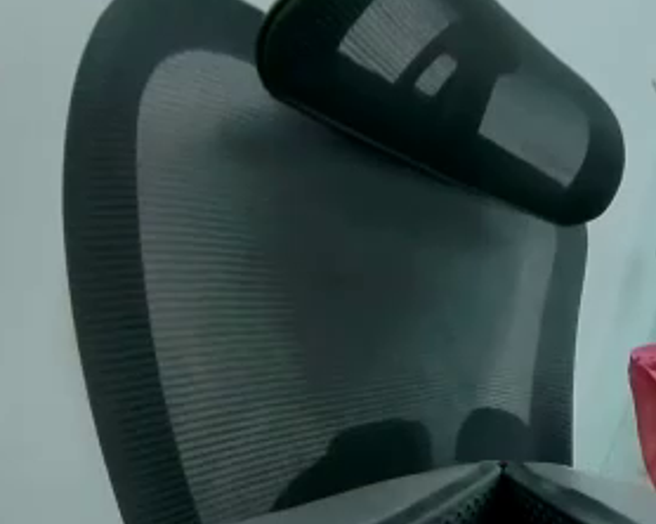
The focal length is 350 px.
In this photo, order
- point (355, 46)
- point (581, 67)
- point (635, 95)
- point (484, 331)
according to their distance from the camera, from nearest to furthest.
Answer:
point (355, 46) < point (484, 331) < point (581, 67) < point (635, 95)

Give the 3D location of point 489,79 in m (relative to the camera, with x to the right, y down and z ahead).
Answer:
(0.119, -0.155, 0.258)

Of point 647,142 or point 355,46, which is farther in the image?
point 647,142

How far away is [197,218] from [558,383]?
39.5 cm

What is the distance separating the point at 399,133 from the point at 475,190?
0.314 feet

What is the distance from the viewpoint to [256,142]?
0.24 metres

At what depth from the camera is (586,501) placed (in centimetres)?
5.8

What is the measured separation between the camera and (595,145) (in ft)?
0.93

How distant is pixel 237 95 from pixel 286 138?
4.1cm

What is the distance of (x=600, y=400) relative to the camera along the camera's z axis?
68.4 centimetres

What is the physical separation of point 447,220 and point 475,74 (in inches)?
4.88

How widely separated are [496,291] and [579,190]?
141mm

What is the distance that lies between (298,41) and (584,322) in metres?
0.73

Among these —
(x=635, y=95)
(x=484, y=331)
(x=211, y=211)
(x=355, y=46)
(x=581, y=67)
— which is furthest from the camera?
(x=635, y=95)

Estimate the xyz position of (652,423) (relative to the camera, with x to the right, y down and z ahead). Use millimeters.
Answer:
(271, 149, 203)

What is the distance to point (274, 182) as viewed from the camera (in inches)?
9.53

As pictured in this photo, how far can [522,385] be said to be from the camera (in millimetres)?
320

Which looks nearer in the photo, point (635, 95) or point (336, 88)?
point (336, 88)

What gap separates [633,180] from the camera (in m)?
0.59

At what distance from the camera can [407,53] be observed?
0.22 meters

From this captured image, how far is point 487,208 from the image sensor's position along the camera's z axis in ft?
1.02

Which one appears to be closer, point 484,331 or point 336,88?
point 336,88

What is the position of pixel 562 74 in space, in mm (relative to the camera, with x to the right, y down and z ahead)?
(212, -198, 281)
